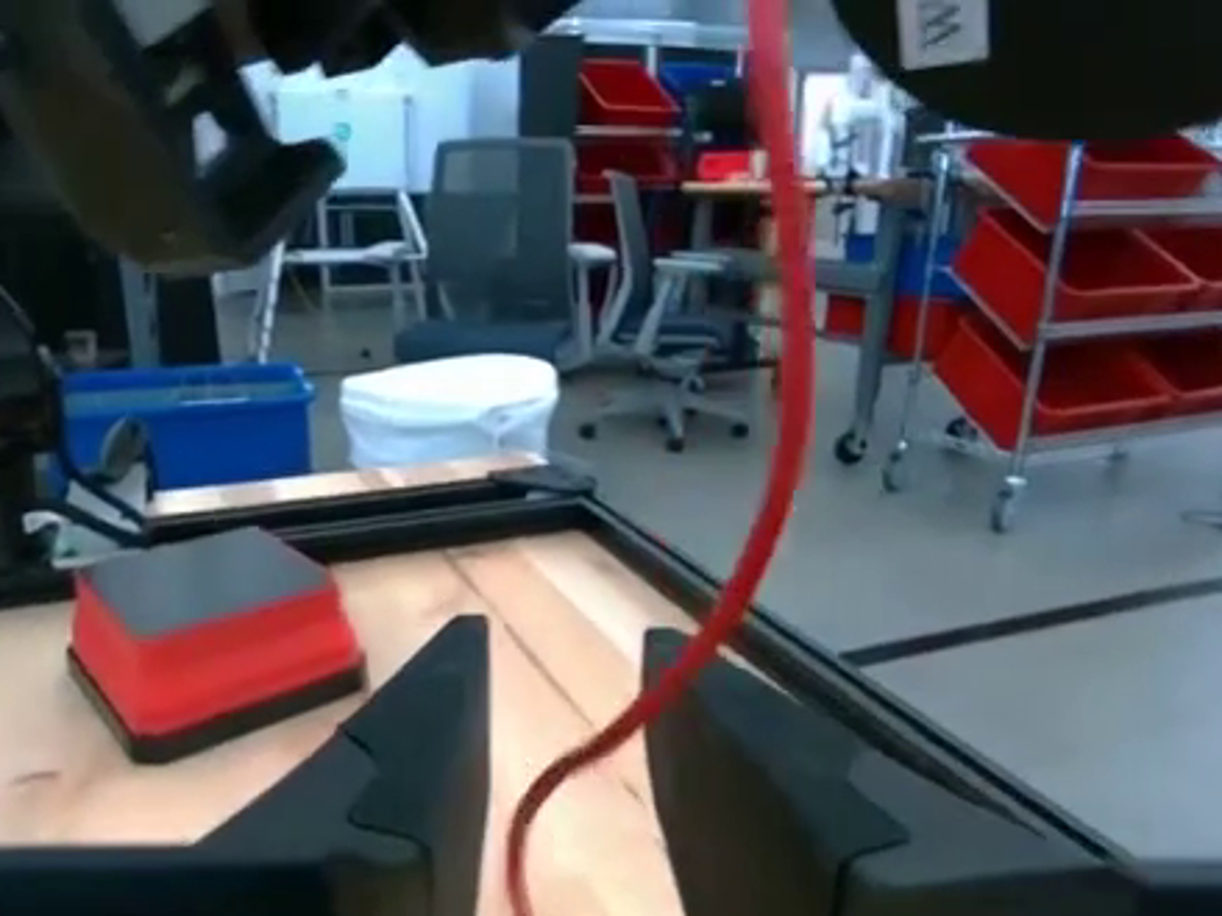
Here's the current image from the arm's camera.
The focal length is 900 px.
the red block width (metres) = 0.125
depth at the red block (metres) = 0.376
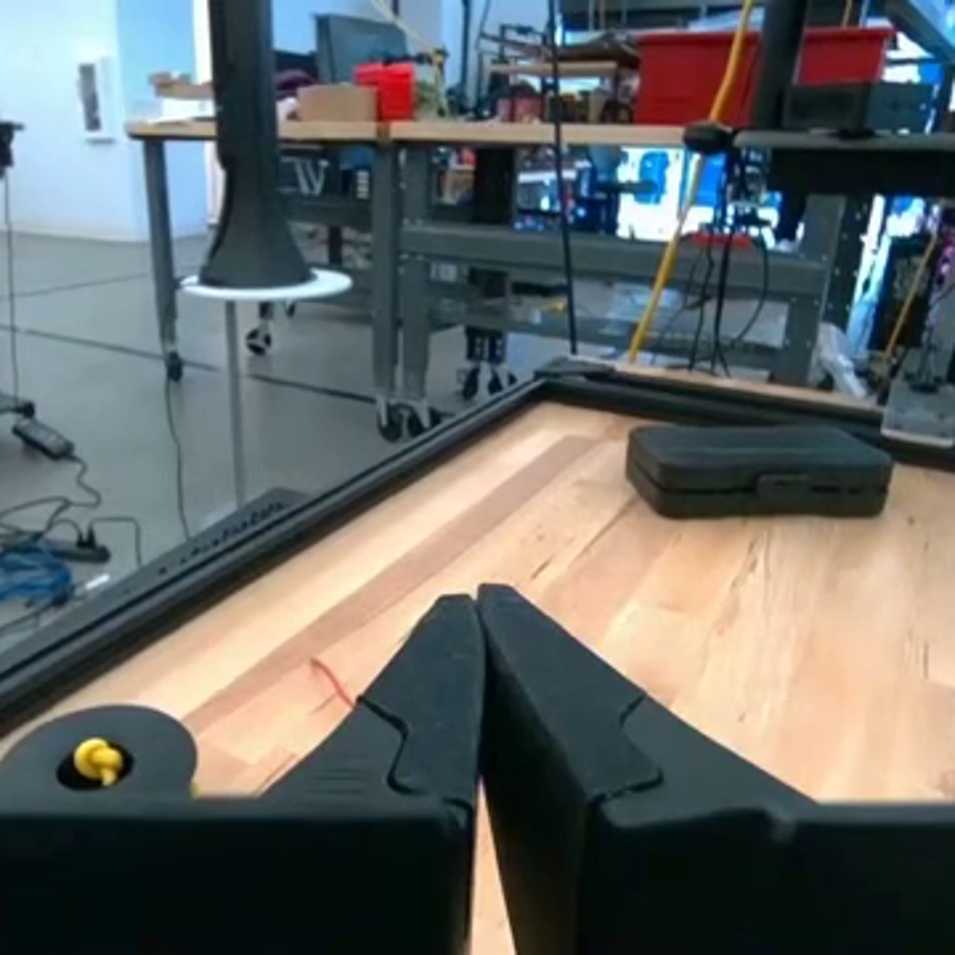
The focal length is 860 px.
depth at the black case (metres) = 0.558
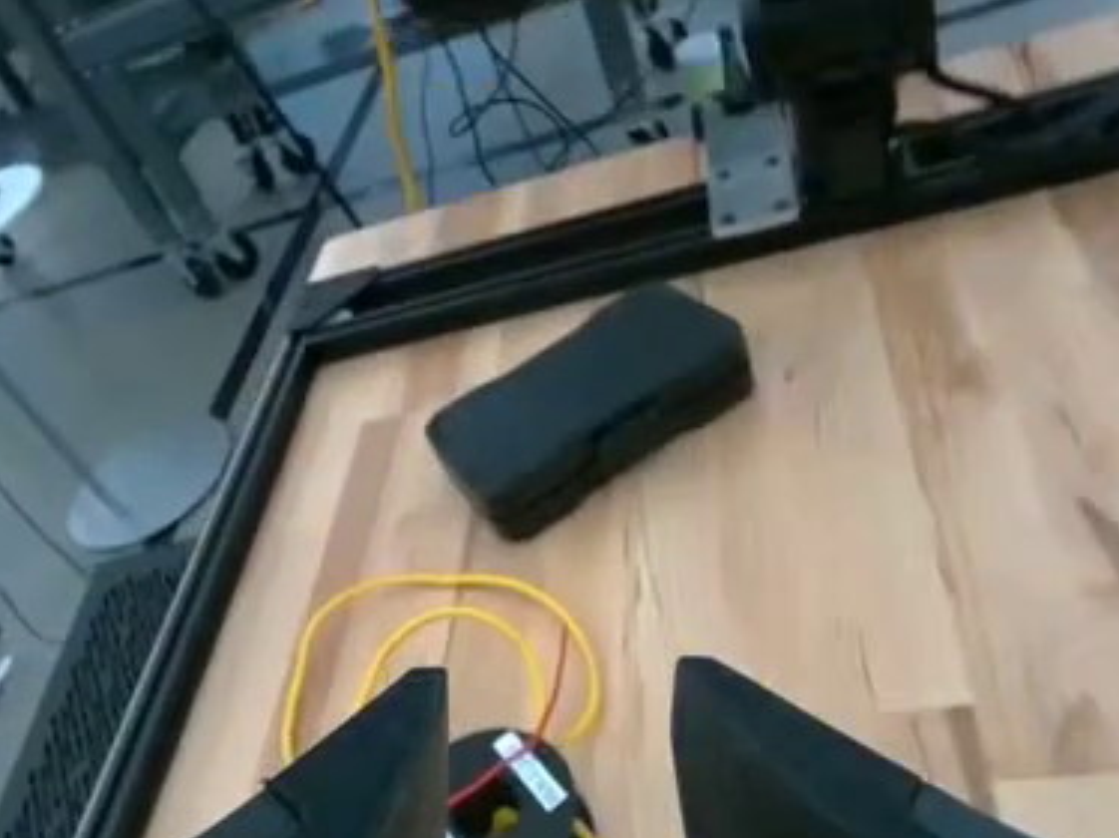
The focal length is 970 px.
depth at the red-and-white label (metres) = 0.356
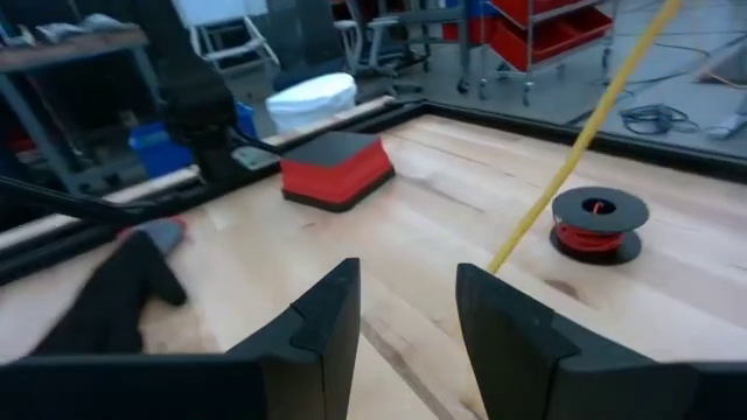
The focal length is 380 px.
depth at the small red spool (metres) = 0.283
